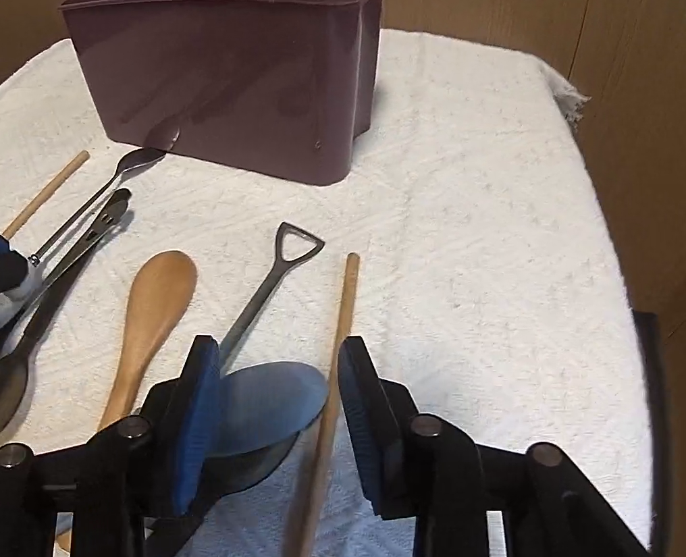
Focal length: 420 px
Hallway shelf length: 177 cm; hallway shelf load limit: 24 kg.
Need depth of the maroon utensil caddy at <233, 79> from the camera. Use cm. 17.8 cm
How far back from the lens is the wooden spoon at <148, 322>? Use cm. 16.4 cm
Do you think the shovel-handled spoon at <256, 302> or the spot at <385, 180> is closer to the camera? The shovel-handled spoon at <256, 302>
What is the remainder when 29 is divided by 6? The remainder is 5.
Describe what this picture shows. A gripper with blue-padded jaws reaches over several wooden and dark utensils laid on a white cloth, with a purplish-brown container behind them.
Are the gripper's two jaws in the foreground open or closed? The two jaws are open, with a gap between them.
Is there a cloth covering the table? Yes, a white one.
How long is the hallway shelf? 177 cm
